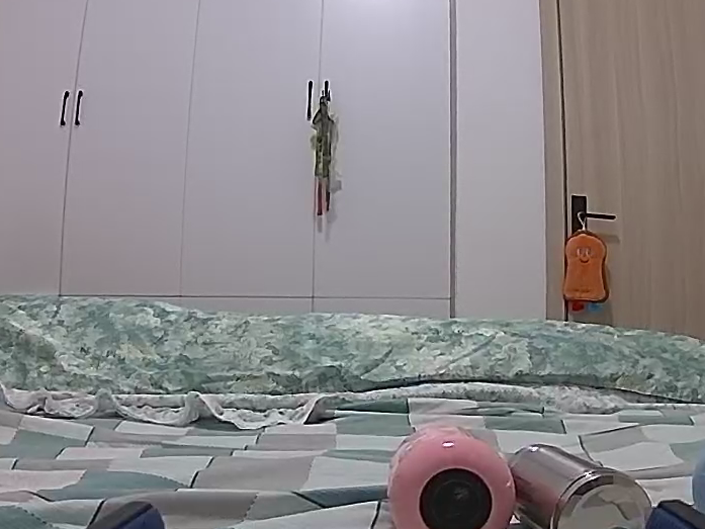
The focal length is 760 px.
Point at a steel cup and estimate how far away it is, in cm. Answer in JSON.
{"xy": [578, 499], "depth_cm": 43.6}
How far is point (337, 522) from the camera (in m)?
0.540
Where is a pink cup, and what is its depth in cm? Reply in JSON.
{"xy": [446, 492], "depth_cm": 47.0}
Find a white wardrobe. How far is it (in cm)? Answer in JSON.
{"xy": [229, 72], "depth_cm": 239.7}
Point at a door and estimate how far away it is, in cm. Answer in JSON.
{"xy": [664, 122], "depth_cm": 245.3}
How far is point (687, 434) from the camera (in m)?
0.929
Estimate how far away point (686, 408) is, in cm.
114.0
